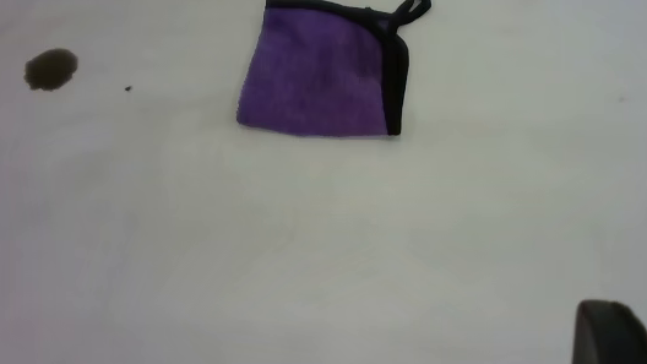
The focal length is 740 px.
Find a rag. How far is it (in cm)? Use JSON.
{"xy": [321, 70], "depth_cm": 55.5}
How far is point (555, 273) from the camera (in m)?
0.486
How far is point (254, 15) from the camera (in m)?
0.598
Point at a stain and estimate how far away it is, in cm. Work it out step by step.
Pixel: (52, 68)
Opposite edges: (27, 84), (75, 55)
Size in pixels = √((75 - 27)² + (84 - 55)²) = 56 px
Physical size ≈ 4.1 cm
Distance = focal length · physical size / size in pixels = 740 · 4.1 / 56 = 54.2 cm
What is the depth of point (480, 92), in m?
0.560
